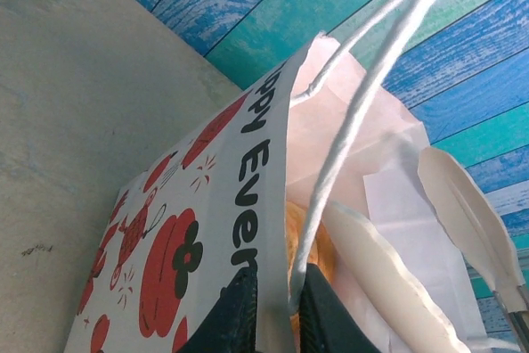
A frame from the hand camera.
Q1. How far ahead of the fingertips is the bag near (x=198, y=217), measured along the gripper's pointing direction?
[A] 2.7 centimeters
[B] 5.4 centimeters
A1. B

Q2. From the wrist camera, does the bag near (x=198, y=217) show up left or right of the gripper?
[A] left
[B] right
A2. A

